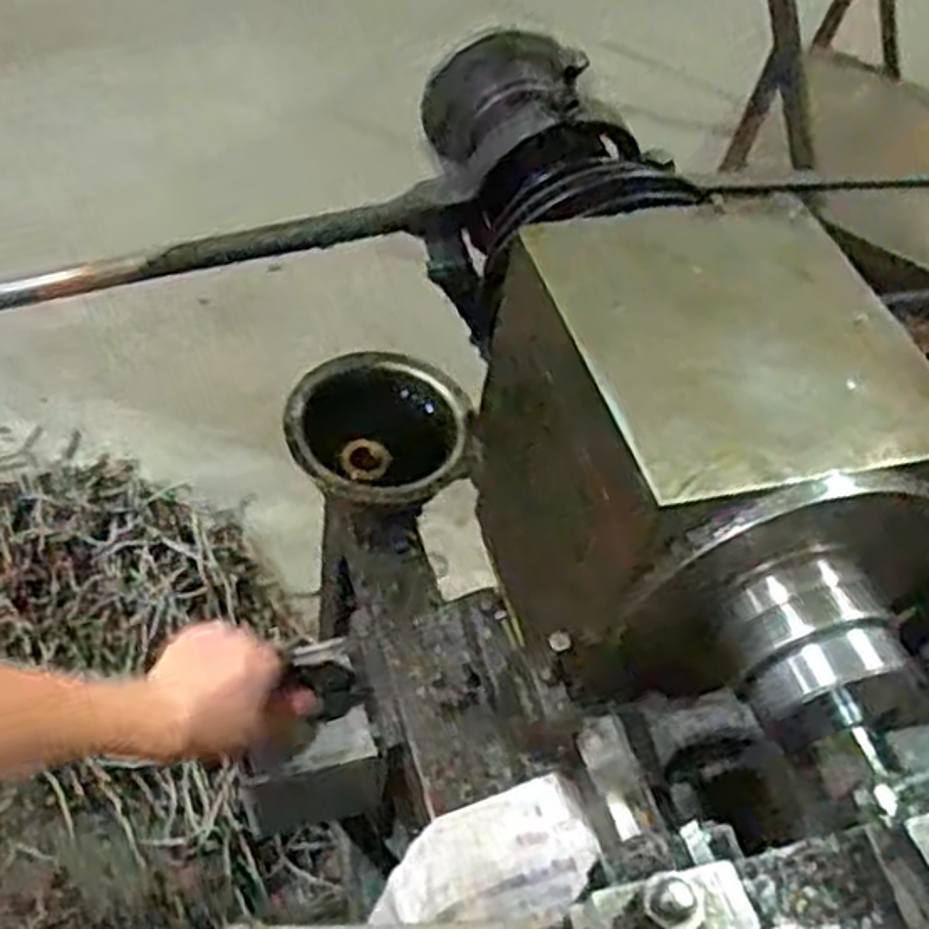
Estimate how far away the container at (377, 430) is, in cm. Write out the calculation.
Endpoints: (282, 425), (472, 425)
Physical span ≈ 13.5 cm
Span in the image = 472 - 282 = 190 px
Focal length ≈ 1060 px
Distance = focal length · physical span / span in the image = 1060 · 13.5 / 190 = 75.3 cm
